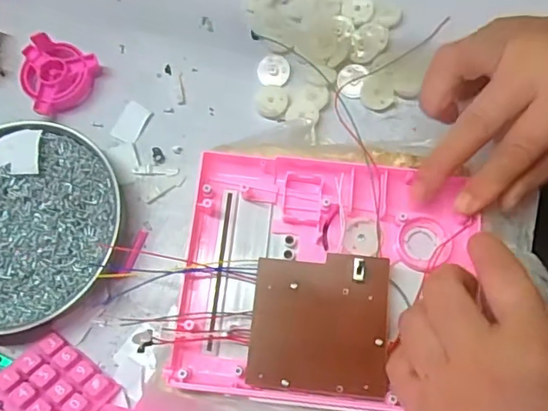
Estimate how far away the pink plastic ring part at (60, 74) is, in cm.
37.9
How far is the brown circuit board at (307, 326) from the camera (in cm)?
28.6
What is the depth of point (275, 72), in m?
0.372
